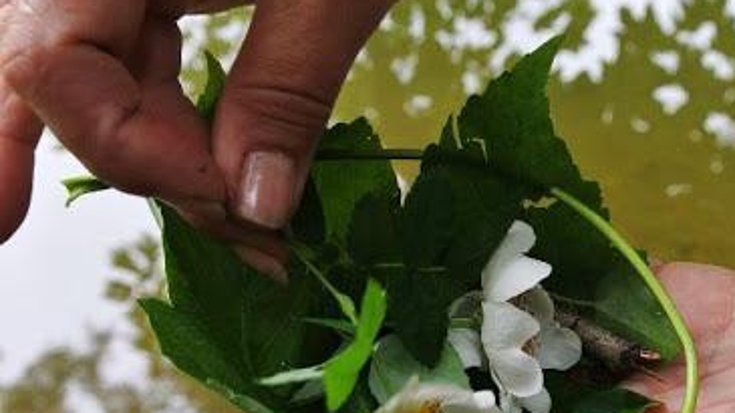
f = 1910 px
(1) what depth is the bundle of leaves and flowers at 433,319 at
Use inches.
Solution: 15.9 inches
